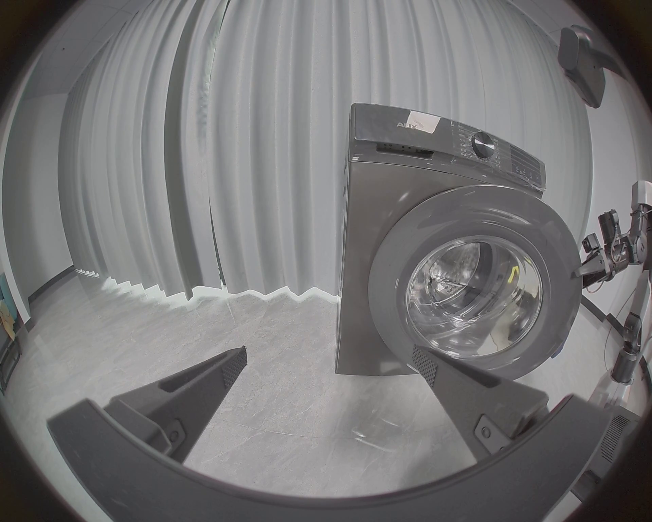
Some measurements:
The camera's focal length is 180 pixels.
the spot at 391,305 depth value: 423 millimeters
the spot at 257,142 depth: 772 millimeters
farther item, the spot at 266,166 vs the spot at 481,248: the spot at 266,166
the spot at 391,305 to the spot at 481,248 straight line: 320 millimeters
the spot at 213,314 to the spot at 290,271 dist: 522 millimeters
